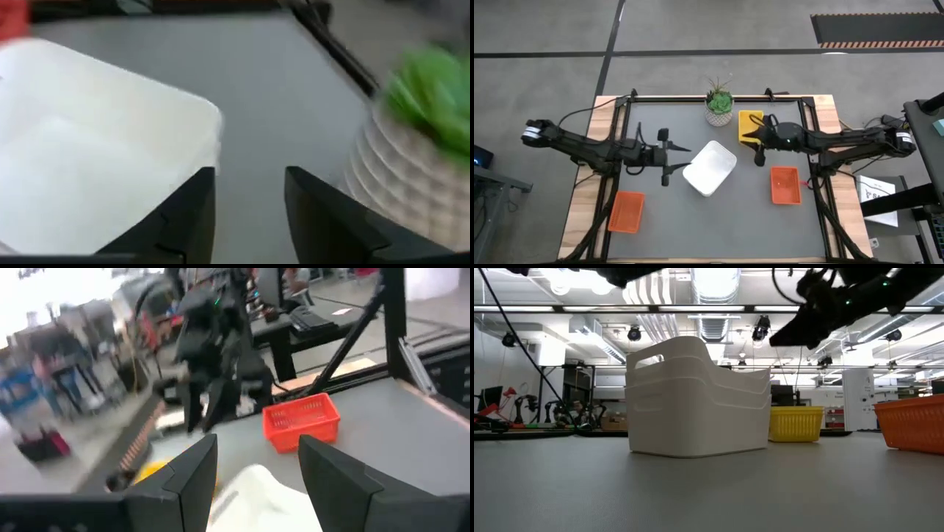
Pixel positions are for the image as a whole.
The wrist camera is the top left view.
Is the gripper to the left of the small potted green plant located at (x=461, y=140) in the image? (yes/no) yes
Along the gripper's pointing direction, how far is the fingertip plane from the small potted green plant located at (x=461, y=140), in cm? approx. 10cm
